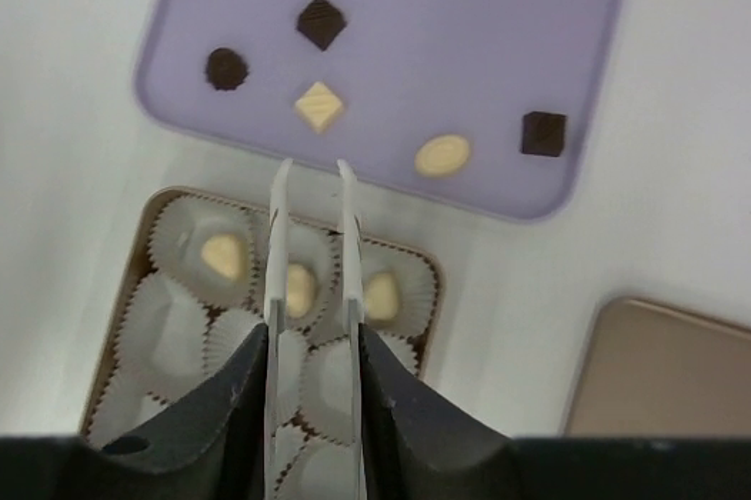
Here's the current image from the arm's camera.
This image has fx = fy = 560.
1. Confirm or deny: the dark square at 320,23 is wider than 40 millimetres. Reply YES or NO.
NO.
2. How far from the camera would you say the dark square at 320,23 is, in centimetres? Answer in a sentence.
The dark square at 320,23 appears at a camera distance of 37.5 centimetres.
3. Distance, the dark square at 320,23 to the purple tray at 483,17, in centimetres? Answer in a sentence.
In the real scene, the dark square at 320,23 and the purple tray at 483,17 are separated by 11.4 centimetres, point to point.
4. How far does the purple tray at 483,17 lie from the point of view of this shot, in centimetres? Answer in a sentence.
From the viewpoint of this photo, the purple tray at 483,17 is 38.5 centimetres away.
